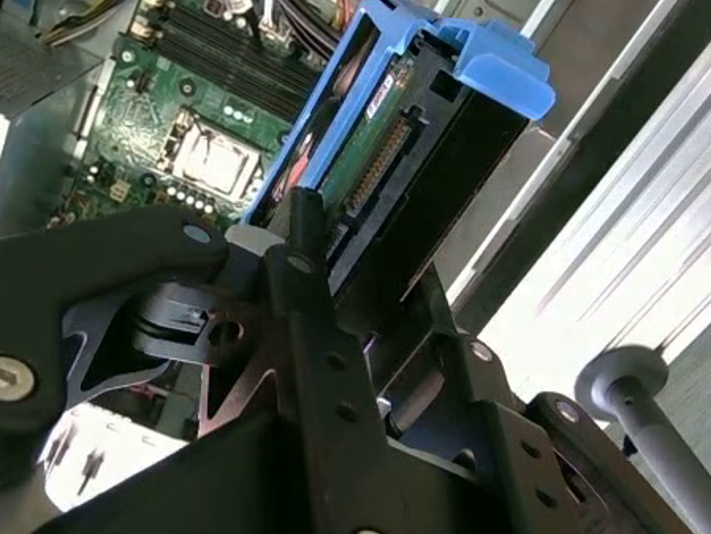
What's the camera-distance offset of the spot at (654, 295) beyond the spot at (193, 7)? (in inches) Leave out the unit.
5.5
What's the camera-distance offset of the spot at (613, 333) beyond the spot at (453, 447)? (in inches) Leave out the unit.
17.7
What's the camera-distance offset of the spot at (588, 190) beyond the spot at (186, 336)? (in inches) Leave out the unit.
7.8
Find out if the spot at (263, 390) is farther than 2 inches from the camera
yes
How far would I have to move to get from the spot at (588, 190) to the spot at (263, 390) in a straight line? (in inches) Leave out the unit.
9.8
